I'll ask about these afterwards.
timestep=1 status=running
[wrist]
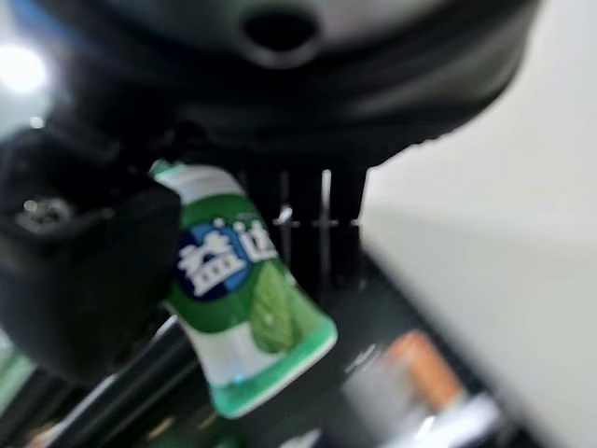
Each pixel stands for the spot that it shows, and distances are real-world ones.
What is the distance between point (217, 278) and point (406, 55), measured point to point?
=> Around 66 mm.
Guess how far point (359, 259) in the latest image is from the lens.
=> Around 116 mm.
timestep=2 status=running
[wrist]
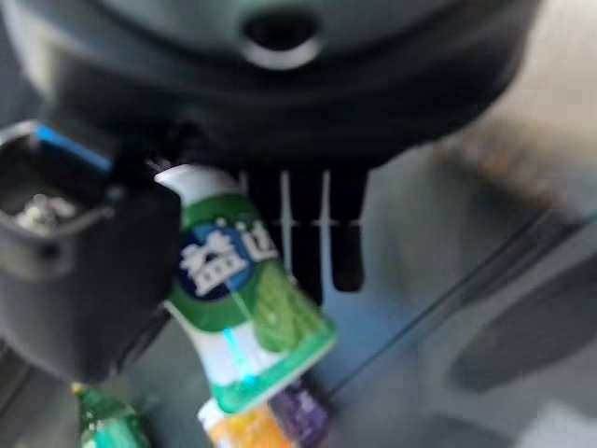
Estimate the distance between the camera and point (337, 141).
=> Around 70 mm.
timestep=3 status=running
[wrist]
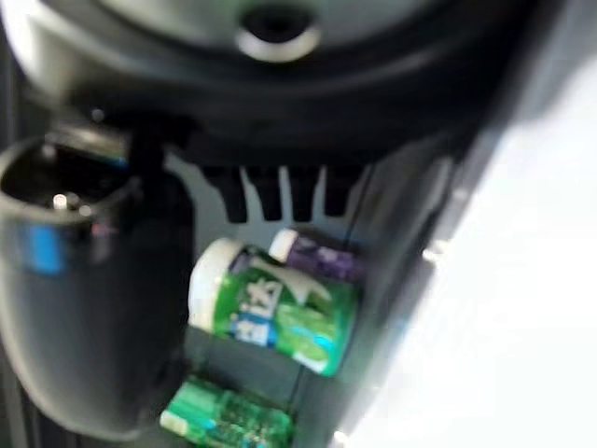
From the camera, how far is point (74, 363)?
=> Around 67 mm.
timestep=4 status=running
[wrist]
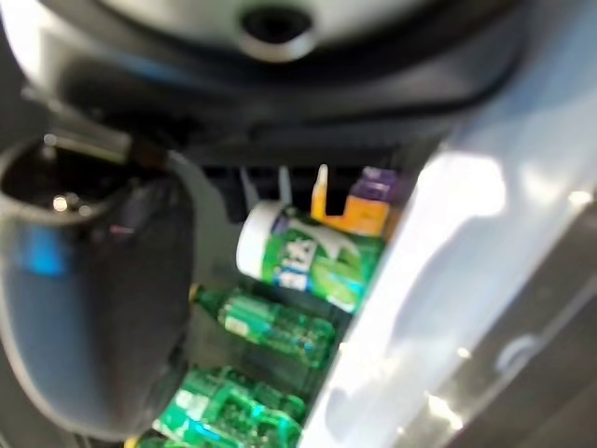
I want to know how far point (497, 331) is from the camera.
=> Around 124 mm.
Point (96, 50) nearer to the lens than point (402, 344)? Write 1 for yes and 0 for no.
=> 1
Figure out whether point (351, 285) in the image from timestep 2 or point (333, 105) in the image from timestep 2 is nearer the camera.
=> Point (333, 105) in the image from timestep 2.
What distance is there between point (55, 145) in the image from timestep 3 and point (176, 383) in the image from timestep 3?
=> Around 77 mm.
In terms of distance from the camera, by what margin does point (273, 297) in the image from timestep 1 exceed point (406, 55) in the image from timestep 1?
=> Around 31 mm.
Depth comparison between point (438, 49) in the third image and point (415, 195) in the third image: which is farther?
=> Point (415, 195) in the third image.
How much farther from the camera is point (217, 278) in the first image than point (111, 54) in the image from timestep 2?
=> 33 mm.
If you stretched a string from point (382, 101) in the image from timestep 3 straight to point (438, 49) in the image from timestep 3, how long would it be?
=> Around 12 mm.
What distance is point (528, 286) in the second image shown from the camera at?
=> Around 154 mm.
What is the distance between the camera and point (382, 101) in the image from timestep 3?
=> Around 54 mm.
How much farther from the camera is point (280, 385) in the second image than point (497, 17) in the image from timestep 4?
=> 37 mm.
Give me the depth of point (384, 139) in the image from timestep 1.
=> Around 68 mm.
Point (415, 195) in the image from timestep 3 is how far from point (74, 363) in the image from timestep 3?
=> Around 109 mm.
